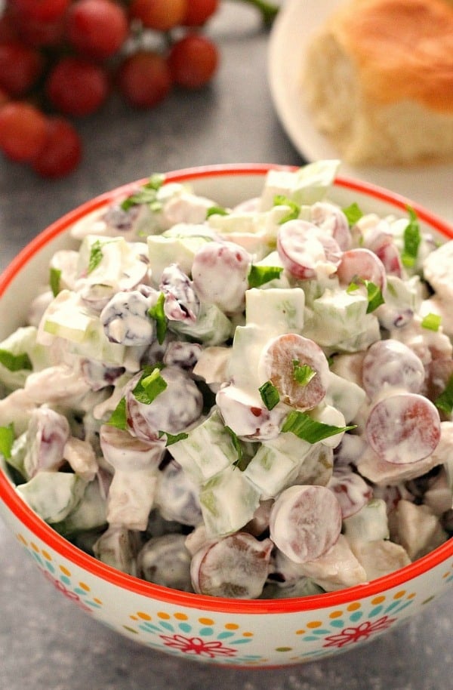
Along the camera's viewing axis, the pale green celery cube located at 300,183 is 31cm out.
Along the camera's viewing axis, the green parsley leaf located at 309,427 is 26cm out.
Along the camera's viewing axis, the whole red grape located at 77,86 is 44cm out.
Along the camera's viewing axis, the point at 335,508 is 27cm out.
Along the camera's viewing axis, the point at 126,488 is 27cm out.
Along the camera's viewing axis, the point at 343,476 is 28cm out.
